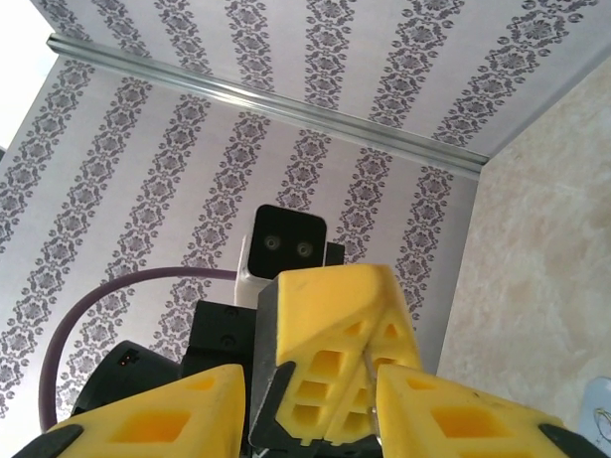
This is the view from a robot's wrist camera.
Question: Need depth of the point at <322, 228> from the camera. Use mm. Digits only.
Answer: 220

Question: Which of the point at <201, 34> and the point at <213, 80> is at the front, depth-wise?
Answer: point at <201, 34>

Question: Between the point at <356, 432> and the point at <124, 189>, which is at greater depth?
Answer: point at <124, 189>

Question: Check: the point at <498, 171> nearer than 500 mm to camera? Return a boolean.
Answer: False

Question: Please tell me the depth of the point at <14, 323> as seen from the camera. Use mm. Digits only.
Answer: 738

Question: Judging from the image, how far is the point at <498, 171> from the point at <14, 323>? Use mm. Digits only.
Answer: 931

